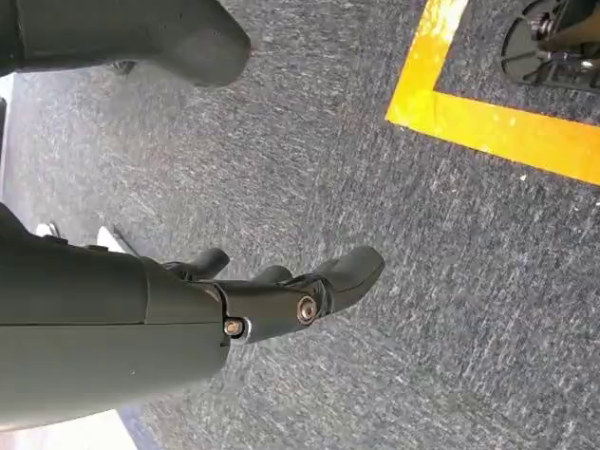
[request] How much distance separates the camera from the point at 151,210 in m? Roughly is fine.
[reply] 0.88
[request] How much distance separates the camera from the point at 565,96 in m? Roughly is fine.
[reply] 0.39
[request] How much distance separates the camera from the point at 151,124 in m? Roughly is fine.
[reply] 0.87
